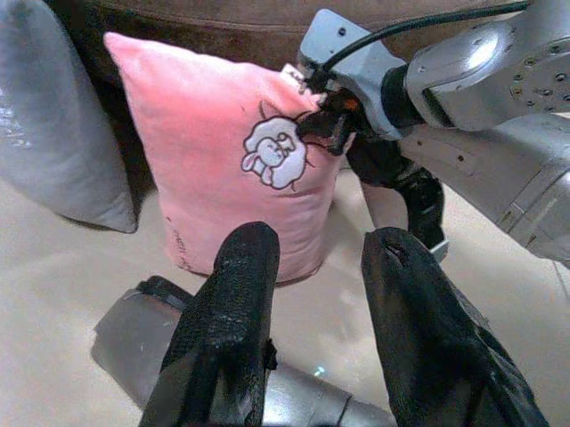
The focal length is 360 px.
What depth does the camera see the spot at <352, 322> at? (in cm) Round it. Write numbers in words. sixty-one centimetres
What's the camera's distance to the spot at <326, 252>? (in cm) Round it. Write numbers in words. sixty-seven centimetres
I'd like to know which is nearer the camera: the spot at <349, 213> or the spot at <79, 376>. the spot at <79, 376>
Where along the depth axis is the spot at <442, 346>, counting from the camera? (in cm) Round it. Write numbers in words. six centimetres
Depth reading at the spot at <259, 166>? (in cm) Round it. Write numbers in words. forty-three centimetres
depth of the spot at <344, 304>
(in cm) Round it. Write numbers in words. sixty-three centimetres
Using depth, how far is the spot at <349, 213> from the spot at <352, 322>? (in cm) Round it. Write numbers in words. twenty centimetres
